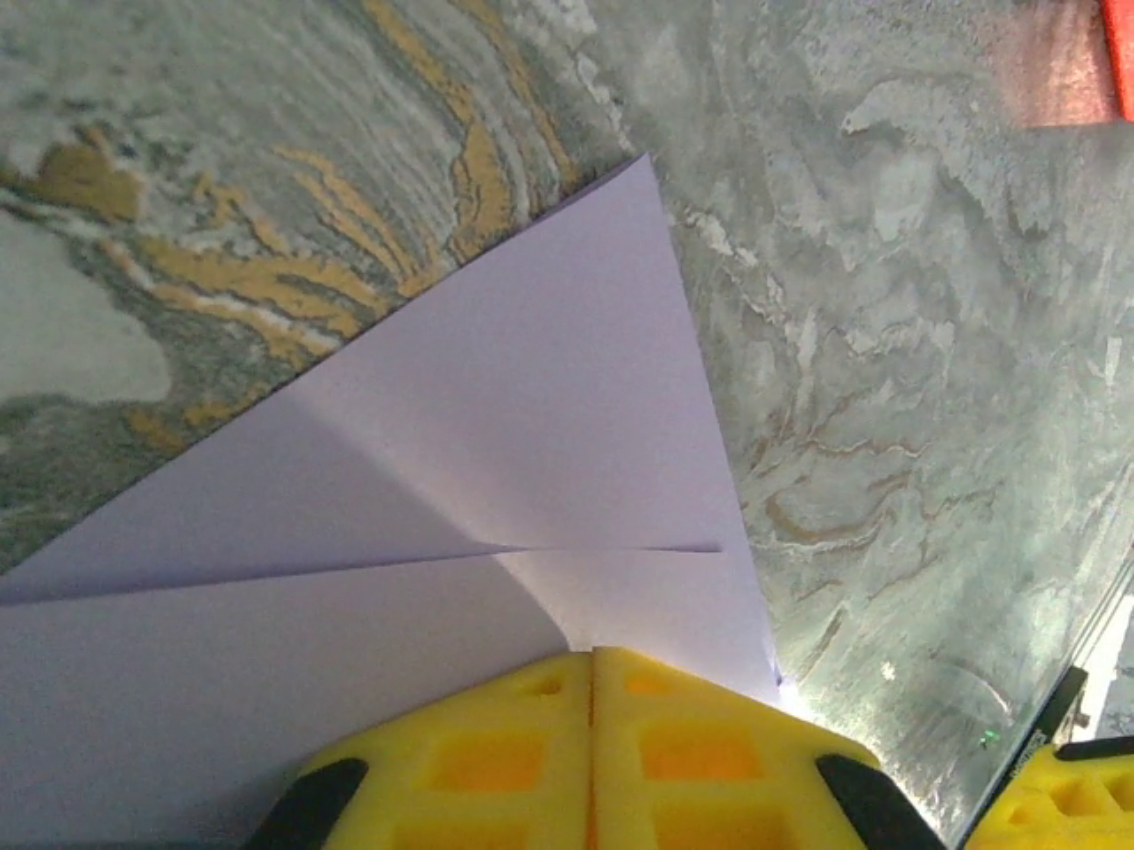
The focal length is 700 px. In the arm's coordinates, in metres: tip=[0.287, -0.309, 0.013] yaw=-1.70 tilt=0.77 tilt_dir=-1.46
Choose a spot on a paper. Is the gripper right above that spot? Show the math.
Paper: pixel (163, 712)
Going straight down, the gripper lands at: (582, 685)
Error right in the picture ≈ -0.047 m
Error up in the picture ≈ 0.022 m (measured in the arm's xy plane; from this camera angle, the point appears below the landing spot)
Picture right, in the arm's axes = (cos(yaw), sin(yaw)) = (cos(-1.70), sin(-1.70)) = (-0.129, -0.992)
Picture up, in the arm's axes = (-sin(yaw), cos(yaw)) = (0.992, -0.129)
Move = error right × picture right + error up × picture up = -0.047 × (-0.129, -0.992) + 0.022 × (0.992, -0.129) = (0.028, 0.044) m
New position = tip + move = (0.287, -0.309) + (0.028, 0.044) = (0.315, -0.265) m
Length of the move = √(0.028² + 0.044²) = 0.052 m
Lined up (within 0.02 m)? 0.052 ≥ 0.02, so no
